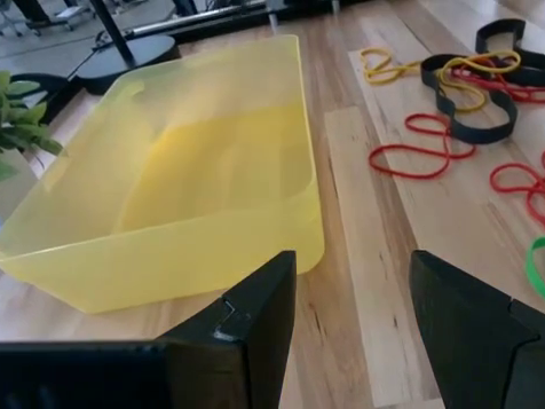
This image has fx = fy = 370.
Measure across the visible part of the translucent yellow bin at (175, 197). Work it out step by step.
Physical size ≈ 21.3 cm
Edges: (16, 209), (312, 150)
Apparent size = √((312 − 16)² + (209 − 150)²) = 302 px
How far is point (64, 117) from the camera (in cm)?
49.7
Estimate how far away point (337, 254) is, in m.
0.237
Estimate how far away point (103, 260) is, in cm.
19.8
